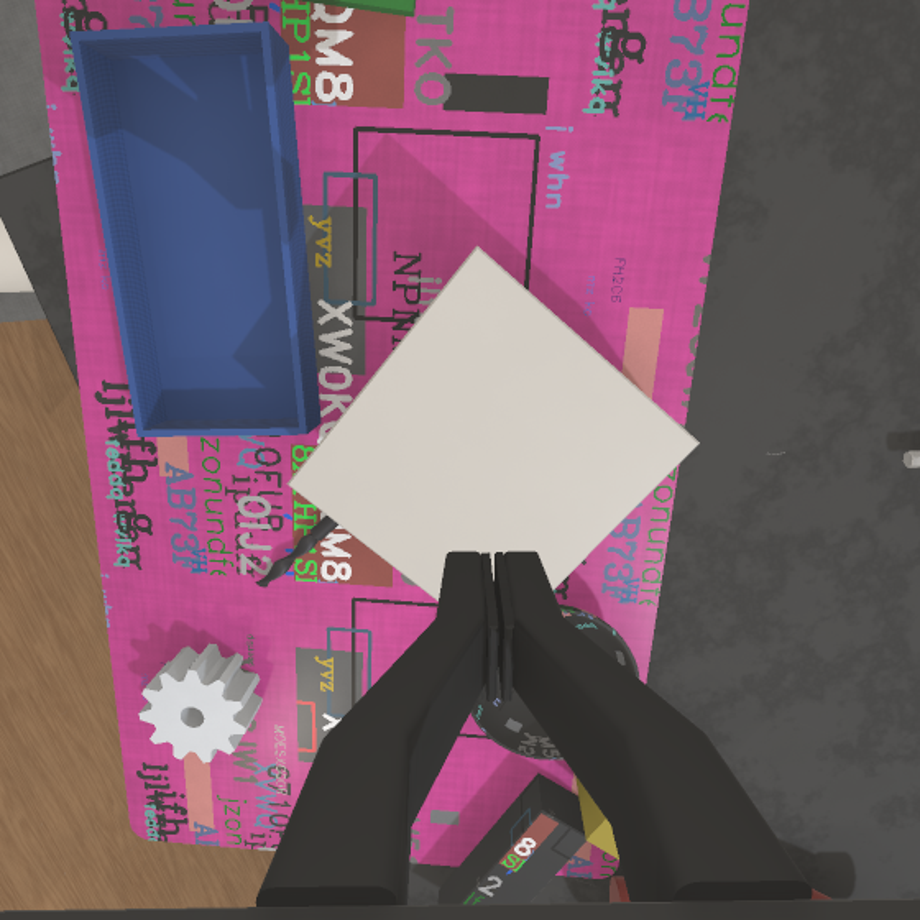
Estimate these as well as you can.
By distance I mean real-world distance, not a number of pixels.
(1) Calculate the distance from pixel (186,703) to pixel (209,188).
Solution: 24.9cm
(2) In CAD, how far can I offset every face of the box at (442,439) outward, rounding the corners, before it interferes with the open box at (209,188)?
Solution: 0.9cm
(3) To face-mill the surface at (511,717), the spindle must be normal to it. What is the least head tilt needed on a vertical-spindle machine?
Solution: 47 deg
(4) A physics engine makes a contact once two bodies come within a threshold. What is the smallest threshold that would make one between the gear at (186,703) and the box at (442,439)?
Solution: 12.6cm
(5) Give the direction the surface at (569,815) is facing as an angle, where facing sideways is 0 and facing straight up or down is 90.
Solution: 1 deg
